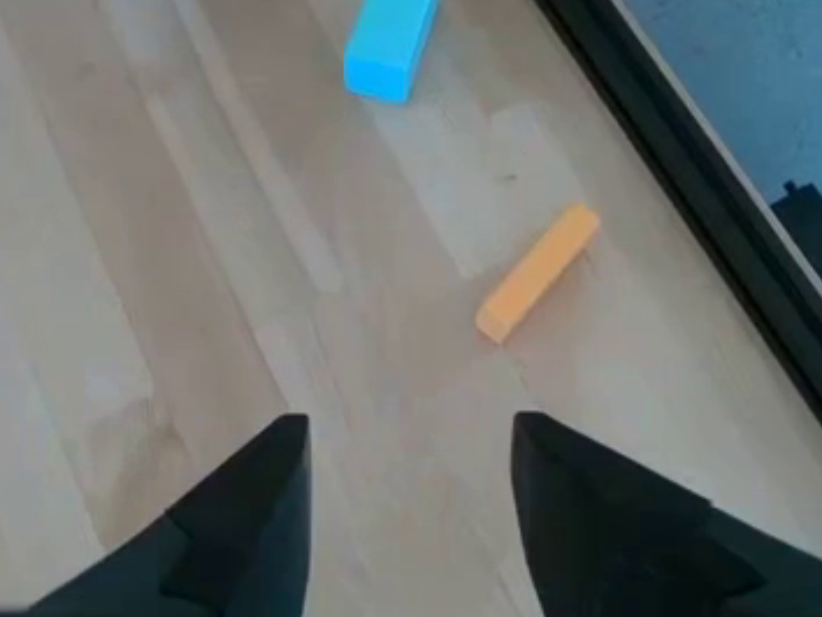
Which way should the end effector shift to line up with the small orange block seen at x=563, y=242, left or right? right
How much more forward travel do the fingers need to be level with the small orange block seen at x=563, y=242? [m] 0.200
